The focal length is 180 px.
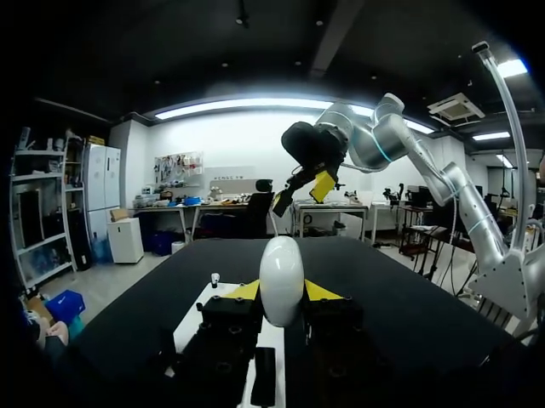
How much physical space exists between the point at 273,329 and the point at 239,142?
10.536ft

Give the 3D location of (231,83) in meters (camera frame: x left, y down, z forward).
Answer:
(0.935, -2.267, 2.414)

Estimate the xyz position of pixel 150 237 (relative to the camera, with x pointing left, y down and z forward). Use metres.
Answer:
(2.157, 0.377, 2.272)

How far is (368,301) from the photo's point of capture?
285mm

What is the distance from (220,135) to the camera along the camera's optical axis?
2.94 meters

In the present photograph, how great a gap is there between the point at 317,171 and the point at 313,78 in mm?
3149

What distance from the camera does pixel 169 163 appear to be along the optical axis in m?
2.90

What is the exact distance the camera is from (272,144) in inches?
118.46

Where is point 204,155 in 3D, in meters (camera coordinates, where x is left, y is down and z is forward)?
(1.473, -1.069, 2.949)

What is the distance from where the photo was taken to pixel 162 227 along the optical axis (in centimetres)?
285.0

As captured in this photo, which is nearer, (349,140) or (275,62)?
(349,140)

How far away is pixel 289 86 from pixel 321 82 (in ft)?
1.86

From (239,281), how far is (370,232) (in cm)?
328.6

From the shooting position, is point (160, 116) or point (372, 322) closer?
point (372, 322)

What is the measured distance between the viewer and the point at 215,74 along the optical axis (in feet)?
7.24

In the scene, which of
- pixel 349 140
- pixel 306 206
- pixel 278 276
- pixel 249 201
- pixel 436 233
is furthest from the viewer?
pixel 306 206

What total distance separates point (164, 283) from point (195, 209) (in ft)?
9.05

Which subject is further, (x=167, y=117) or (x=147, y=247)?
(x=167, y=117)

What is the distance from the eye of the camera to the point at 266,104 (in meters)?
2.61

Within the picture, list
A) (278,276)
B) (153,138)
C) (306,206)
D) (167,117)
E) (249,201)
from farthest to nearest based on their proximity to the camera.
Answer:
(153,138) > (167,117) > (306,206) > (249,201) > (278,276)

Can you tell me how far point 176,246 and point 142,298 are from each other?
246.9cm

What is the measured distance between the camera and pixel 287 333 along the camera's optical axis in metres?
0.22

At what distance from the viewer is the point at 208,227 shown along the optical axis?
8.223 ft
